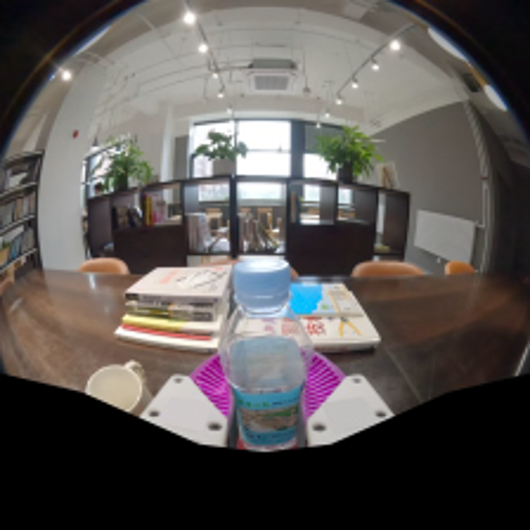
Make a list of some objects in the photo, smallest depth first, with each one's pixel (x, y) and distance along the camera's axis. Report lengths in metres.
- white mug: [124, 386], 0.162 m
- book: [133, 337], 0.341 m
- book: [327, 334], 0.365 m
- book: [136, 320], 0.368 m
- book: [199, 282], 0.462 m
- book: [306, 299], 0.483 m
- orange chair: [110, 266], 0.757 m
- orange chair: [377, 268], 0.772 m
- green potted plant: [126, 164], 1.323 m
- green potted plant: [351, 154], 1.407 m
- dark wooden bookshelf: [330, 225], 1.489 m
- green potted plant: [221, 150], 1.529 m

